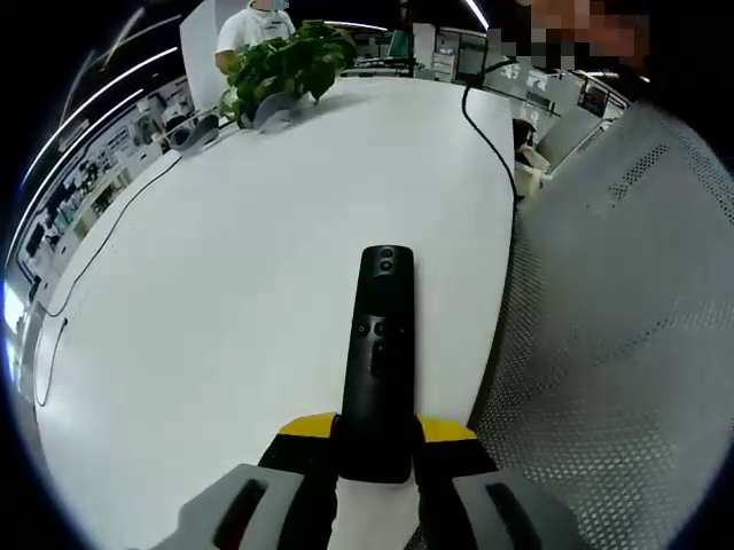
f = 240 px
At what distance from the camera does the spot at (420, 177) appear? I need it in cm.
I'd estimate 25.2 cm.
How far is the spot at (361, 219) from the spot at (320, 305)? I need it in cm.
The distance is about 9.3 cm.
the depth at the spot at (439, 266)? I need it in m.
I'd estimate 0.179 m.
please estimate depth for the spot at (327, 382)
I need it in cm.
Roughly 13.5 cm from the viewpoint.
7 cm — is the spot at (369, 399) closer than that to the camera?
No
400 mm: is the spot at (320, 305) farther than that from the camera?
No
